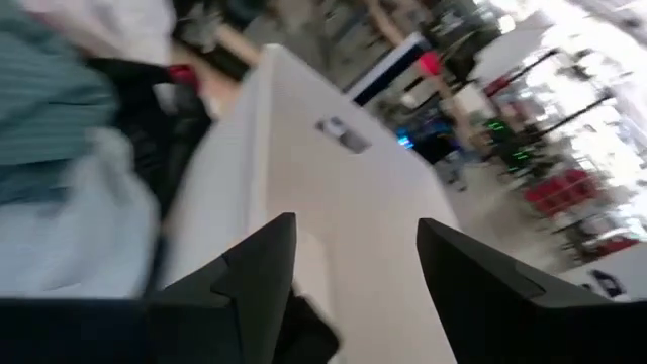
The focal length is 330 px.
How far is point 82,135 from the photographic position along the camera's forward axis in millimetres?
206

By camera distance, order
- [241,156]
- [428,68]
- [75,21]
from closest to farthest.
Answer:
[241,156], [75,21], [428,68]

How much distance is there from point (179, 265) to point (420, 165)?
334 mm

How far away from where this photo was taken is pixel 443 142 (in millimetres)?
3152

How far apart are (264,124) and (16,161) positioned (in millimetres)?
144

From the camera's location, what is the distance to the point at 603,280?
2391mm

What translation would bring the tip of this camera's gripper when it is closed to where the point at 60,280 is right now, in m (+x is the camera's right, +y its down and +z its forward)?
(-0.160, 0.038, 0.077)

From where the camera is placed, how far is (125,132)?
13.22 inches

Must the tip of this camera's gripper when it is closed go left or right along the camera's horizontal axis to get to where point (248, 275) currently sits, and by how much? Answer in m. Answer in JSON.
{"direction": "left", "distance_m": 0.026}

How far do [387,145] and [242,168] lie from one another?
244 millimetres

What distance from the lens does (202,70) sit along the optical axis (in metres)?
0.580

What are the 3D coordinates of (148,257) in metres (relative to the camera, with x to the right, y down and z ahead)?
(-0.125, 0.054, 0.237)

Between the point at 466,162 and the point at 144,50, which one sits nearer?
the point at 144,50

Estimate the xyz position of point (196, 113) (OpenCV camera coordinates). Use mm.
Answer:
(-151, -84, 397)

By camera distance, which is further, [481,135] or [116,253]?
[481,135]

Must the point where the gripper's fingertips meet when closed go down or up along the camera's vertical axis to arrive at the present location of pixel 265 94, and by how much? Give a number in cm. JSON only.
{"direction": "up", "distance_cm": 9.0}

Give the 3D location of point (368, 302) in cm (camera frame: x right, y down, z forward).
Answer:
(6.5, 16.4, 44.8)

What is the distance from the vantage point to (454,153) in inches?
126.39

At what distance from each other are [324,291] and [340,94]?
28.3 centimetres

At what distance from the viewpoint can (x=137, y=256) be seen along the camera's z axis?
0.229 metres

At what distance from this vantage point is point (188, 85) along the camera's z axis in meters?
0.415

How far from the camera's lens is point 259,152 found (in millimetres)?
219

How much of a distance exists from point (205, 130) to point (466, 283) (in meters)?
0.381

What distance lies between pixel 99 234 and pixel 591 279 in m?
3.161

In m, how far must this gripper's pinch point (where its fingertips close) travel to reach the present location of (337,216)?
0.411

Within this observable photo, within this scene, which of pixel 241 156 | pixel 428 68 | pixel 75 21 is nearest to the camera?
pixel 241 156
